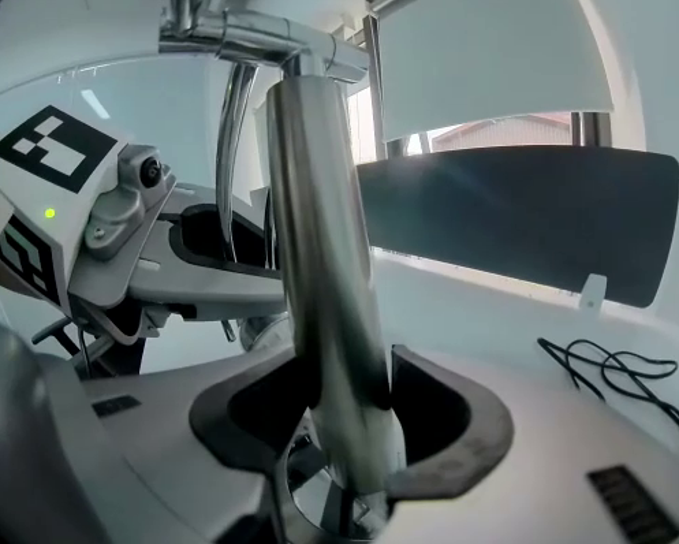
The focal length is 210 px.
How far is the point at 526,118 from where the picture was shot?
32.6cm

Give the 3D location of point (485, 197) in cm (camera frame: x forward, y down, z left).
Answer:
(30.4, -13.1, -26.4)

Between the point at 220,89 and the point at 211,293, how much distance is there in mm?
2163

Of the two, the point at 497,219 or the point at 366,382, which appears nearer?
the point at 366,382

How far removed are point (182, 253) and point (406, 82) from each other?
82.5 centimetres

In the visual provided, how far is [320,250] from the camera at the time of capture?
0.214 feet

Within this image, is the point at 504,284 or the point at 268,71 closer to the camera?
the point at 504,284

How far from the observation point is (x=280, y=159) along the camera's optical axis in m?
0.06

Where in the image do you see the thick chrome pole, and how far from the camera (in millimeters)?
(319,272), 67 millimeters

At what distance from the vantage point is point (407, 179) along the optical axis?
1.389 ft

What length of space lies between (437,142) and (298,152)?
0.98 m

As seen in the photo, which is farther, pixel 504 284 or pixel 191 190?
pixel 504 284

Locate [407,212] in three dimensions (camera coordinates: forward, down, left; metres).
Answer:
(0.457, -0.140, -0.162)

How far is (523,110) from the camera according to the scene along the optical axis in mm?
306

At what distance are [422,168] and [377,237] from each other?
0.763 ft

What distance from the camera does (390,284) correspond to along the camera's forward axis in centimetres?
43.4

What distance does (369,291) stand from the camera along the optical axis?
2.90 inches

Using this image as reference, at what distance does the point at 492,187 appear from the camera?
0.29 meters
